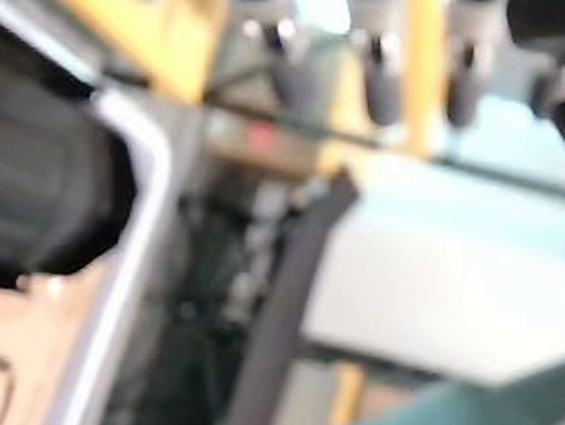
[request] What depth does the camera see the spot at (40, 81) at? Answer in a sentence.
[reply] The camera is 37.2 centimeters from the spot at (40, 81).
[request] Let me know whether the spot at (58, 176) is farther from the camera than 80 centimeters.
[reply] No.
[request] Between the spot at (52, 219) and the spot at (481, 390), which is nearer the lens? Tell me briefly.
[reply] the spot at (481, 390)
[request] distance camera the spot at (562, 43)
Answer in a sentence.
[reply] It's 6.0 centimeters away.
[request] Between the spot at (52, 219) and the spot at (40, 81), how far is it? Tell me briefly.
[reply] Close to 9.9 centimeters.
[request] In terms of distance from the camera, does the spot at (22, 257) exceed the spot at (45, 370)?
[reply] No.
